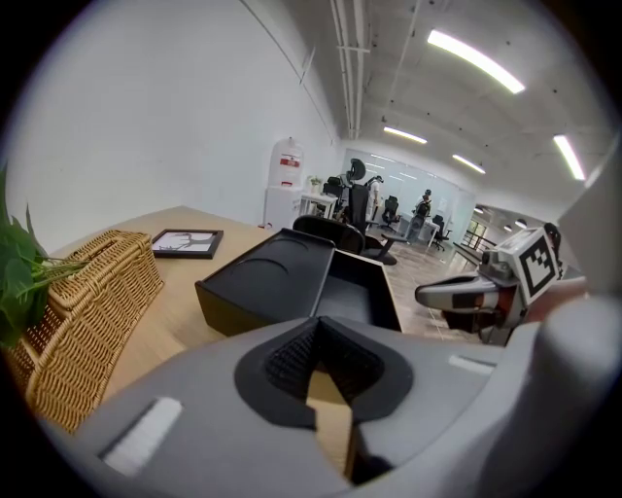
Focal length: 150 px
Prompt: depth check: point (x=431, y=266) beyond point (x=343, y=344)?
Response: Yes.

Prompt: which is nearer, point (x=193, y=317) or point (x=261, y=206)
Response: point (x=193, y=317)

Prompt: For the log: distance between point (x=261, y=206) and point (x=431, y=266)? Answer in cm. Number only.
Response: 338.9

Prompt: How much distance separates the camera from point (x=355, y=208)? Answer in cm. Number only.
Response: 123.3

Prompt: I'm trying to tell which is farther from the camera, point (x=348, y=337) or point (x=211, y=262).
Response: point (x=211, y=262)

